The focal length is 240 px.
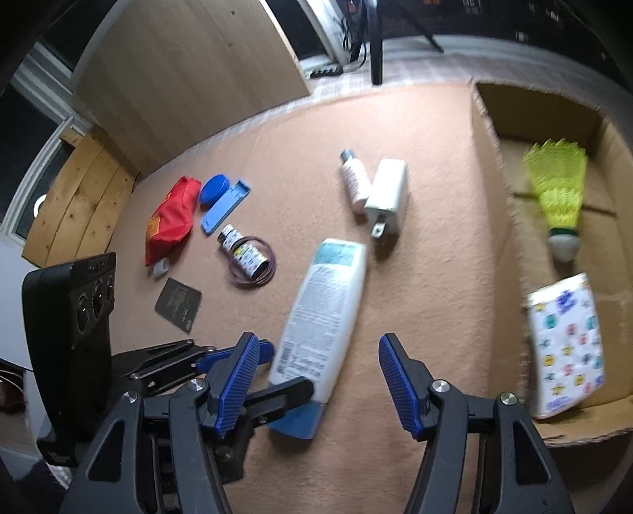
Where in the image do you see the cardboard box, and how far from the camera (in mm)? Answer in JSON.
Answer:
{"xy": [487, 165], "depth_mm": 150}

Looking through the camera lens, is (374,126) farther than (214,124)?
No

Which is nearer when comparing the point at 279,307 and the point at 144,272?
the point at 279,307

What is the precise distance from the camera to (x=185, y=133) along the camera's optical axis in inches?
16.23

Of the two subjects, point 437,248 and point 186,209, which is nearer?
point 437,248

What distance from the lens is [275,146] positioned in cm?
29.7

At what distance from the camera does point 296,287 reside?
20.3 centimetres

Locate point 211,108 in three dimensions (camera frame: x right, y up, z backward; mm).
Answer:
(-202, 322, -362)

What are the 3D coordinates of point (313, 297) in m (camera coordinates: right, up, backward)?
(-0.002, -0.014, -0.157)

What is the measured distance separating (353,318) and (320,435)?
3.58 inches

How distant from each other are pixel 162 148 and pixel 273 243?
0.479m

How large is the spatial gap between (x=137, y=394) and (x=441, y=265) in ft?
0.614

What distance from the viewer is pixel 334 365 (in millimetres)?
140

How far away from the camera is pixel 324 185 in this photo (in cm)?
23.2

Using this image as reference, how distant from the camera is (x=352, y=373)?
16.0 centimetres

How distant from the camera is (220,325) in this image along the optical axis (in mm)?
224

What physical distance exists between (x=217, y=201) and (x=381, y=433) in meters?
0.314

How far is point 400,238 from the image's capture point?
0.180m
